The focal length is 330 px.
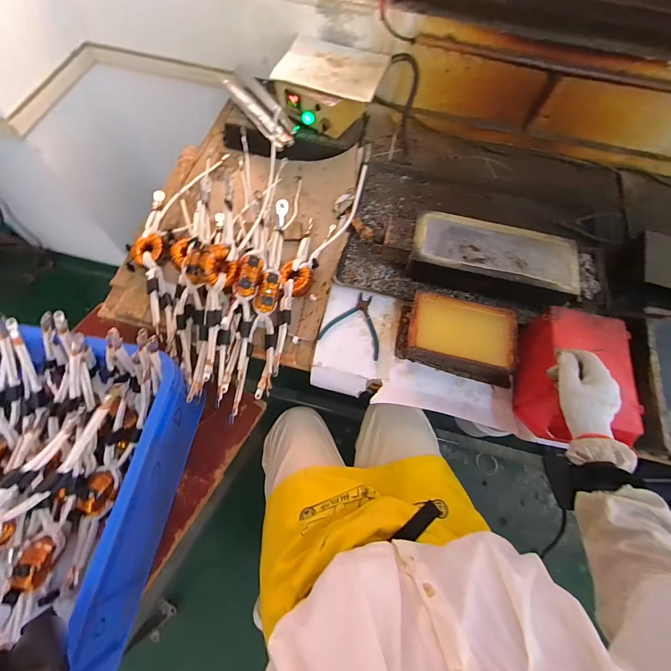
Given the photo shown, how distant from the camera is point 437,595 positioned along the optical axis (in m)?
0.255

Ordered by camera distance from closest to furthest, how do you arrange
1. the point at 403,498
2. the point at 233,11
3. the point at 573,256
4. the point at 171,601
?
the point at 403,498 < the point at 573,256 < the point at 233,11 < the point at 171,601

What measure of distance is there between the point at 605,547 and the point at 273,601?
1.461 feet

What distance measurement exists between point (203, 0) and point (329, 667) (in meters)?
1.355

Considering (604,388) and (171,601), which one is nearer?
(604,388)

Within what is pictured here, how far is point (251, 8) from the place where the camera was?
87.3cm

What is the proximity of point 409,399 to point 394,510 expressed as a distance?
7.70 inches

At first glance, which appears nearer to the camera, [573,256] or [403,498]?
[403,498]

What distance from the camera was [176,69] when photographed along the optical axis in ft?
3.484

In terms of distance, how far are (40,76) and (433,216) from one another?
1.178 metres

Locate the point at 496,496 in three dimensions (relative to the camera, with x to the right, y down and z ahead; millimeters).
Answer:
(666, 664, 1357)

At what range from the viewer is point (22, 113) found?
921mm

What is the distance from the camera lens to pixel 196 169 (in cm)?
89.0

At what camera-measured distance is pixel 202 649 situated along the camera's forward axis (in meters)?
1.026

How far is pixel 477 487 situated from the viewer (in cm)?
139.6

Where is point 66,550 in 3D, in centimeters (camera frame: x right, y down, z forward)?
(-49.6, 39.7, 60.5)

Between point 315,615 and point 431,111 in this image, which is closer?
point 315,615

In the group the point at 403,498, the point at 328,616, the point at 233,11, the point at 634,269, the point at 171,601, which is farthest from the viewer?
the point at 171,601

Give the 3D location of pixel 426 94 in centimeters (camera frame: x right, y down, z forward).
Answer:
(26.4, -69.5, 94.8)

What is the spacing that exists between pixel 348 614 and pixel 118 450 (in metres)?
0.592

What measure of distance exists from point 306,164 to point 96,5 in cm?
74.3

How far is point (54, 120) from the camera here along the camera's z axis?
1.025 m

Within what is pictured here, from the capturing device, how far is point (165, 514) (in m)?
0.636
